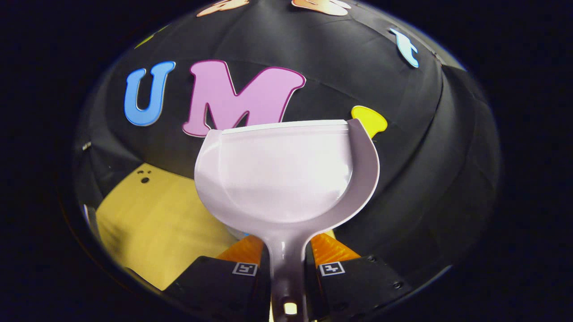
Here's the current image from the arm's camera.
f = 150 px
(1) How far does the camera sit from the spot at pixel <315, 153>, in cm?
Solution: Roughly 16.7 cm.
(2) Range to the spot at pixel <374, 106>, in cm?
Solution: Its depth is about 38.4 cm.
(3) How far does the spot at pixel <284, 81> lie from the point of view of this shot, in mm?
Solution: Close to 333 mm.
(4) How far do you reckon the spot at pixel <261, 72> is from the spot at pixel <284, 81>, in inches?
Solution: Around 2.8 in, point to point.
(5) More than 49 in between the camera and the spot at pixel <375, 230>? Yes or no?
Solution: no
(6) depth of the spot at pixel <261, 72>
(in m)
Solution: Around 0.311 m.
